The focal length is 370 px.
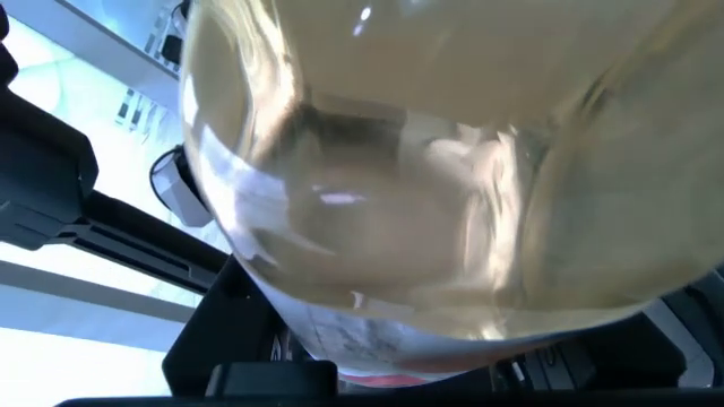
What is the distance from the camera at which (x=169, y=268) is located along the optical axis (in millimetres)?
314

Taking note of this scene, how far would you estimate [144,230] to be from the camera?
299mm
